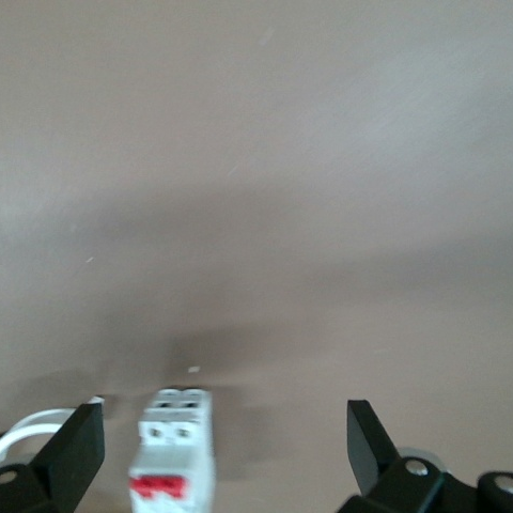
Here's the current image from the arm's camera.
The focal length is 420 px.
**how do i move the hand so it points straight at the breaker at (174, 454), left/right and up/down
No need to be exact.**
left 0.04m; down 0.07m

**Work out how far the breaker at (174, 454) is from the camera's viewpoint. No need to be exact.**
about 0.26m

